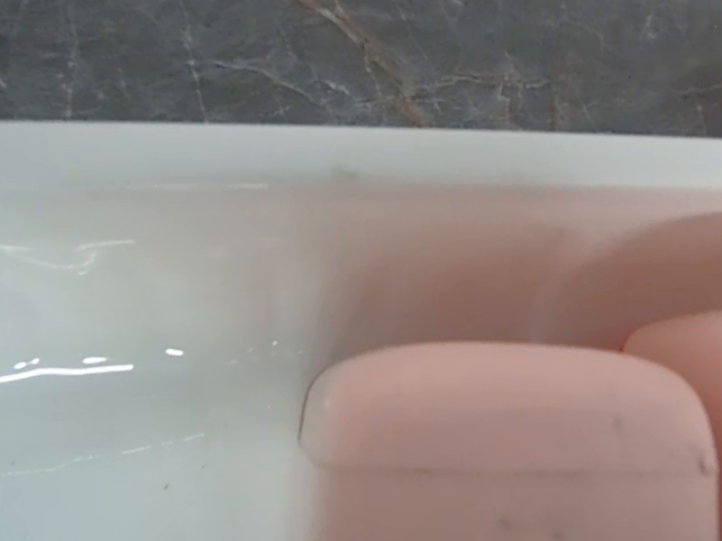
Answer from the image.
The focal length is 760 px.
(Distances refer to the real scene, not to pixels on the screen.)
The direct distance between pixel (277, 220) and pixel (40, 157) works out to 1.2 inches.
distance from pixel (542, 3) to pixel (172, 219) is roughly 4.9 inches
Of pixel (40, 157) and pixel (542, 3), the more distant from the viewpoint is pixel (542, 3).
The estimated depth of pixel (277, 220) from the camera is 4.4 inches.
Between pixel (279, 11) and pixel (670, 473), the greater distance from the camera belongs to pixel (279, 11).
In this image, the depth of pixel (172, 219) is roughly 4.3 inches.
